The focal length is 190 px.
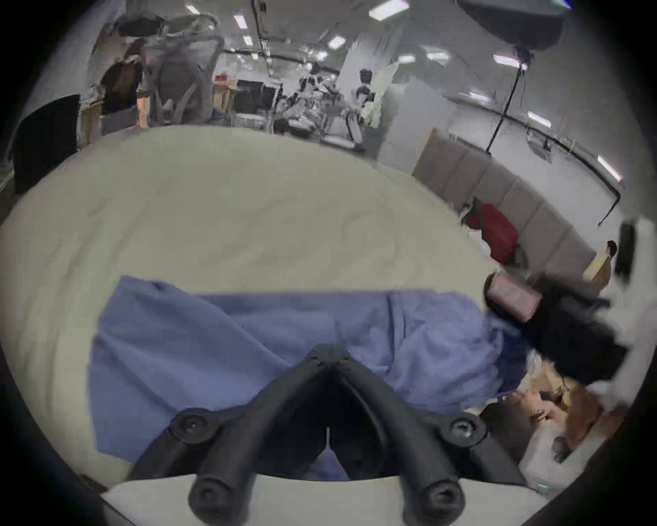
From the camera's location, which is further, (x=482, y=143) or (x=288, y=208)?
(x=482, y=143)

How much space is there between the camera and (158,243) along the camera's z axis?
17.5cm

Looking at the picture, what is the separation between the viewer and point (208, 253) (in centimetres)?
19.6

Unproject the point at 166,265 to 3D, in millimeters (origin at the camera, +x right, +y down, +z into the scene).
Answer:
(-174, 2, 162)

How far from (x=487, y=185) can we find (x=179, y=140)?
1273 millimetres

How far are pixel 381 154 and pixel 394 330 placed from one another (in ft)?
10.780

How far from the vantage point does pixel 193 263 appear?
178 mm

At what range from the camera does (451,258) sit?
0.420 metres

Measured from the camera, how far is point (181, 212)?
224mm

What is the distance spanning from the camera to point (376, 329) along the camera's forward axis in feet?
0.594

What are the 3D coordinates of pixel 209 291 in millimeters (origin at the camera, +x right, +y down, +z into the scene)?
(-116, 27, 166)

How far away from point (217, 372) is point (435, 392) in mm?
180

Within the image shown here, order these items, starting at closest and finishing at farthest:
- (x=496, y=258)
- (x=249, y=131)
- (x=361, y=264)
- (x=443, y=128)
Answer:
(x=361, y=264) < (x=496, y=258) < (x=249, y=131) < (x=443, y=128)

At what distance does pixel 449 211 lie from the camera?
31.23 inches

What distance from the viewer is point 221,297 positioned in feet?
0.524

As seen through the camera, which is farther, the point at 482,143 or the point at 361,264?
the point at 482,143

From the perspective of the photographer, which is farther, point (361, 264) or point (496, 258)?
point (496, 258)

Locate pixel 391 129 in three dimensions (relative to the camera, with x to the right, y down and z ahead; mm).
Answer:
(979, -2093, 2491)

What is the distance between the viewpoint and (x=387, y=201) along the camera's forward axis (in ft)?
1.741

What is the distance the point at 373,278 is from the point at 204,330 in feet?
0.696

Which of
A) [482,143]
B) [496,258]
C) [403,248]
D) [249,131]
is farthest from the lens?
[482,143]

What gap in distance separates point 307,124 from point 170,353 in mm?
4008

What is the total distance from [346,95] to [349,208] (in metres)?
2.785
